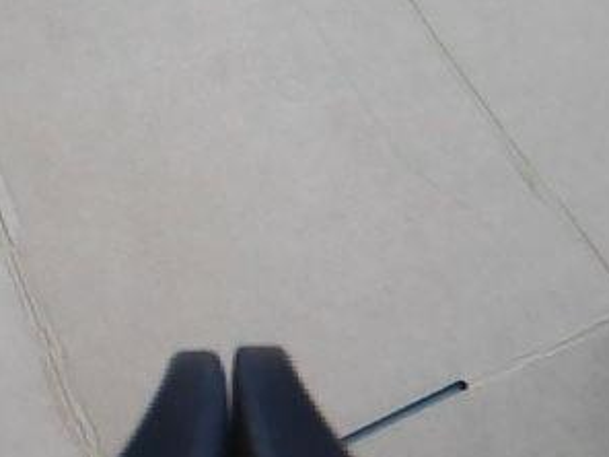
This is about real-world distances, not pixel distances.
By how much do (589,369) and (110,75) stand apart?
0.203 m

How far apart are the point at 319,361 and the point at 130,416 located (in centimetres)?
6.5

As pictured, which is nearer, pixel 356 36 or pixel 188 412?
pixel 188 412

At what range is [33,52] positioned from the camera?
1.294 ft

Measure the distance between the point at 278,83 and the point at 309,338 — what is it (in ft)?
0.338

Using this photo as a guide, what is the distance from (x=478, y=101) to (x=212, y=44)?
0.104 metres

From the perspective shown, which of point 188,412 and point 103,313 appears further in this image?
point 103,313

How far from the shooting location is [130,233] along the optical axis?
1.184 feet

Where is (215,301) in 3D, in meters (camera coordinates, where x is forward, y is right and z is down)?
(0.350, -0.031, 0.025)

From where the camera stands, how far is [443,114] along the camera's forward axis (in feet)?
1.255

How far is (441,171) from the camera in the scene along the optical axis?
372 millimetres

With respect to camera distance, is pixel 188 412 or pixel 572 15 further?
pixel 572 15

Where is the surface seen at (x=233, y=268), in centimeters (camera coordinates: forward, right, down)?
(35.5, -2.5, 1.4)

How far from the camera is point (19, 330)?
13.57 inches

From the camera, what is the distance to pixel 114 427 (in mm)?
331

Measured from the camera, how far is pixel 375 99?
38.5cm

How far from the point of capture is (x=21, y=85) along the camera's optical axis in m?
0.388

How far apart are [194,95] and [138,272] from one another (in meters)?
0.076

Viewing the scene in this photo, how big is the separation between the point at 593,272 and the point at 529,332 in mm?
32

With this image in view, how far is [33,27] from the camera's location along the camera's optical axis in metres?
0.400

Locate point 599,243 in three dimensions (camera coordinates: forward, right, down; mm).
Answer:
(360, 100, 5)
